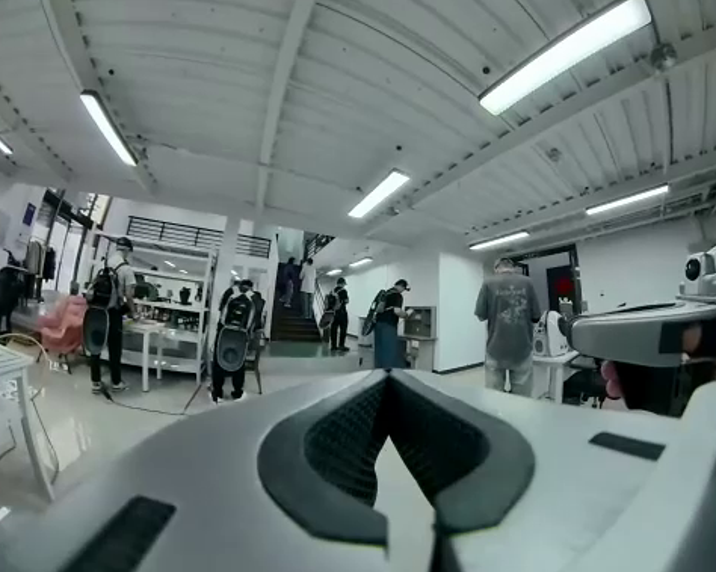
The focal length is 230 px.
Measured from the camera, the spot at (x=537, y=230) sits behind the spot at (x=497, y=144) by 1.88m.
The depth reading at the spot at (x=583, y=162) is 1.64m.
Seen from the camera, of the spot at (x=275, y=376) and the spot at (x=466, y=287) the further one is the spot at (x=466, y=287).
